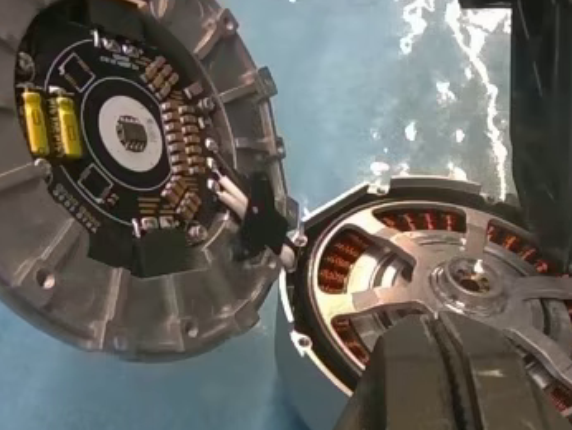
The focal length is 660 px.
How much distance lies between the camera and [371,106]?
11.32 inches

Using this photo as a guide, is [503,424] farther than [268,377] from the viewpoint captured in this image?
No

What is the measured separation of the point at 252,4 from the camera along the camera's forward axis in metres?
0.37

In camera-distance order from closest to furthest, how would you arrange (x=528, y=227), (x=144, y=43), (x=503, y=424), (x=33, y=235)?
(x=503, y=424), (x=33, y=235), (x=144, y=43), (x=528, y=227)

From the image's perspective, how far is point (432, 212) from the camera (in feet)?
0.58

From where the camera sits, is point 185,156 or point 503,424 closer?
point 503,424

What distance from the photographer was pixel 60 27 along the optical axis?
0.431ft

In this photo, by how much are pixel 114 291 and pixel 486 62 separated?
9.35 inches

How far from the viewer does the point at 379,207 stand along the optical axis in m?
0.18

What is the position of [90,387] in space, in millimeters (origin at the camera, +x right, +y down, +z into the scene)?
(-56, 50, 189)

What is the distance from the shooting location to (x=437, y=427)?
0.215ft

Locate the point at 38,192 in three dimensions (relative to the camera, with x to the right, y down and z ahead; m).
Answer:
(-0.042, -0.003, 0.118)

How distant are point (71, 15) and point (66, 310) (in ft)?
0.19

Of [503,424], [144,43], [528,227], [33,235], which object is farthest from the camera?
[528,227]

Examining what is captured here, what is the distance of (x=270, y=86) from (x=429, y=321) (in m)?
0.10

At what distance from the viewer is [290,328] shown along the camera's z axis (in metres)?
0.15

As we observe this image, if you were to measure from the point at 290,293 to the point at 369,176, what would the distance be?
10.7 centimetres

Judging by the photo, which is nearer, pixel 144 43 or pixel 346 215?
pixel 144 43

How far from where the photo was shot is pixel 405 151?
26.2cm

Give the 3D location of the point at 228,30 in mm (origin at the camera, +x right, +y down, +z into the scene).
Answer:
(-13, -45, 166)

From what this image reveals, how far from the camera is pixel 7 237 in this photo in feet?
0.36
